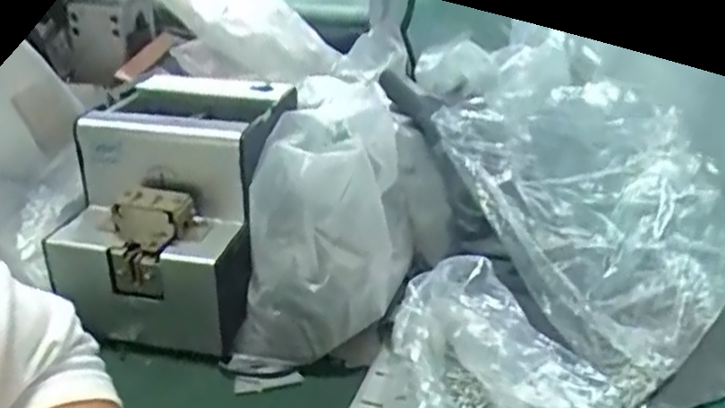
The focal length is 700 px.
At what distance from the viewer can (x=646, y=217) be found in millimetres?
570

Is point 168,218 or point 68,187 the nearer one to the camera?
point 168,218

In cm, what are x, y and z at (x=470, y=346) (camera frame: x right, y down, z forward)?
(6.9, 9.1, 44.5)

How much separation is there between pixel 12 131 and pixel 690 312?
0.55 meters

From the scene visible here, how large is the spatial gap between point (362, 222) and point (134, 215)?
15.5 centimetres

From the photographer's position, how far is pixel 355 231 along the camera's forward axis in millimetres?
494

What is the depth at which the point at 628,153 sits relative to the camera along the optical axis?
58.3 centimetres

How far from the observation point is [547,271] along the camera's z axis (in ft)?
1.75

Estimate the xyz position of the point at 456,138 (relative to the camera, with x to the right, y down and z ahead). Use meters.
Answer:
(0.080, -0.056, 0.593)

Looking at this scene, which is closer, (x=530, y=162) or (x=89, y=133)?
(x=89, y=133)

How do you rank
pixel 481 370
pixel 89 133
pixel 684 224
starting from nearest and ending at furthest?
pixel 481 370
pixel 89 133
pixel 684 224

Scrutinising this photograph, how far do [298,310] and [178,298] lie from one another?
83 millimetres

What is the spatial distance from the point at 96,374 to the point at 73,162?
0.25m

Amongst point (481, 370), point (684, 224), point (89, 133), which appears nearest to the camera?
point (481, 370)

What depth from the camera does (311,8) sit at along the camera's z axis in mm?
955

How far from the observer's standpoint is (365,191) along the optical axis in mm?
494

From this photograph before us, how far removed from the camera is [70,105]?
54.7cm

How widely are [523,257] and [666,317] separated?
122 millimetres

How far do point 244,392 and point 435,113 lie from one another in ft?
1.03

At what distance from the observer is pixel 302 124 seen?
52.3 cm

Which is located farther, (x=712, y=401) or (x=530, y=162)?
(x=530, y=162)

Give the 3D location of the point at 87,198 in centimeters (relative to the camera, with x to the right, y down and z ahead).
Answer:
(-20.2, -0.4, 51.2)

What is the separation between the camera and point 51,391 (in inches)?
12.57
